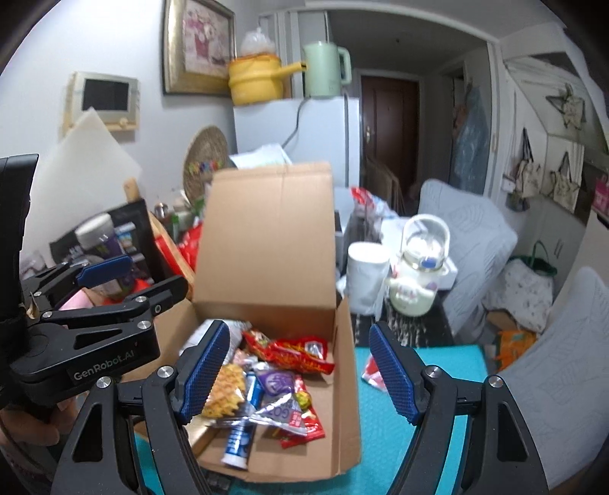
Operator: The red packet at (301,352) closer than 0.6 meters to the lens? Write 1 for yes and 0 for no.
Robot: 1
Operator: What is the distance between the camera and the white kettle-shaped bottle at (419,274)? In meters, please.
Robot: 0.371
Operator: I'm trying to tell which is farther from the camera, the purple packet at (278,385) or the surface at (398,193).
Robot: surface at (398,193)
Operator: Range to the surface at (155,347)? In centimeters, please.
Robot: 9.1
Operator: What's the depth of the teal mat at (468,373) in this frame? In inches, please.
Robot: 10.8
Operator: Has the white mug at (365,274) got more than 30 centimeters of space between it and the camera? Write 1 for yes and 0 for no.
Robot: 1
